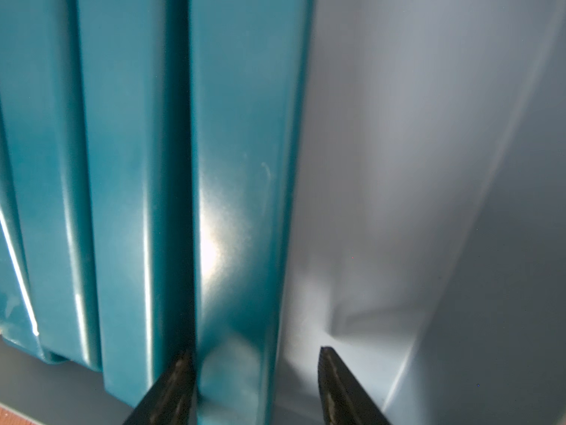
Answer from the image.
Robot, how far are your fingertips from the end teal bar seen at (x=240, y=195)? Around 2.5 inches to the end teal bar seen at (x=240, y=195).
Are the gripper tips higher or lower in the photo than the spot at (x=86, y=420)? The gripper tips are higher in the photo.
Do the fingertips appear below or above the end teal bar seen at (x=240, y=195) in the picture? In the picture, the fingertips are below the end teal bar seen at (x=240, y=195).
